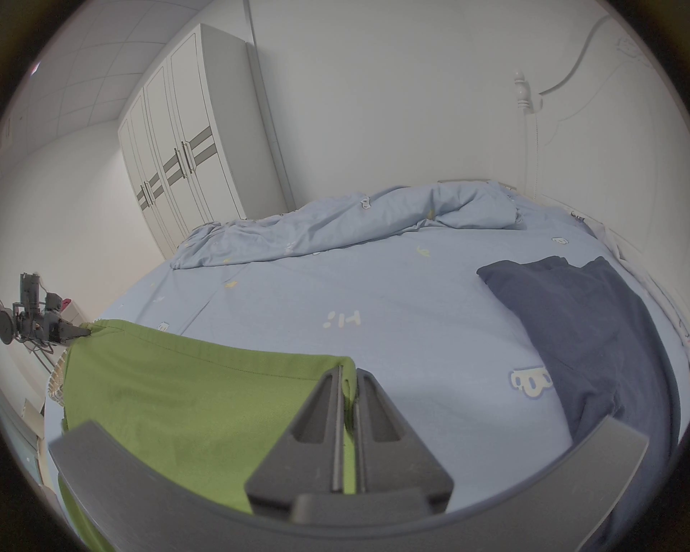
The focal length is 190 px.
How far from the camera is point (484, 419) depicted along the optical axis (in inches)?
4.19

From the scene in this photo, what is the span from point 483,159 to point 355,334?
4.838ft

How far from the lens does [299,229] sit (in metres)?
0.48

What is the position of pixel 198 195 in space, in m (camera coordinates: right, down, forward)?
(-1.039, -0.569, 1.043)

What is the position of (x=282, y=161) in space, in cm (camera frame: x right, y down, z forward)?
(-49.3, -90.5, 128.5)

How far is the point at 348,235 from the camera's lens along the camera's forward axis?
441 millimetres

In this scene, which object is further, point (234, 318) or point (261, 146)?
point (261, 146)

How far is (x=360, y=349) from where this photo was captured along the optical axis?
19.9cm

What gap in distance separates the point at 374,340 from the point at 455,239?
30.4 cm

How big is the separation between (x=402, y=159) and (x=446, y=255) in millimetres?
1105

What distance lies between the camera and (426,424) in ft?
0.39

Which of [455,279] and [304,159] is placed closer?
[455,279]

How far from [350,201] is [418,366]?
545 millimetres

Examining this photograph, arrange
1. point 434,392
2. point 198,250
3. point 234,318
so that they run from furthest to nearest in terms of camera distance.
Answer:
point 198,250, point 234,318, point 434,392

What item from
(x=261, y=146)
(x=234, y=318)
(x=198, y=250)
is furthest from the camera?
(x=261, y=146)

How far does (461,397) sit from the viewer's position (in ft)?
0.42

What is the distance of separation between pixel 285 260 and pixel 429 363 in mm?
384

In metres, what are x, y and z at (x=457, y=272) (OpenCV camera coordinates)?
(0.183, -0.005, 0.275)

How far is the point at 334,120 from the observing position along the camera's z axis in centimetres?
105.3

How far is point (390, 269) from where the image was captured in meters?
0.32

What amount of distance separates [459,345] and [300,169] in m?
1.52

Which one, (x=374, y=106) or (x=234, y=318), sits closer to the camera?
(x=234, y=318)

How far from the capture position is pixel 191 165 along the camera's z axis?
91.6cm
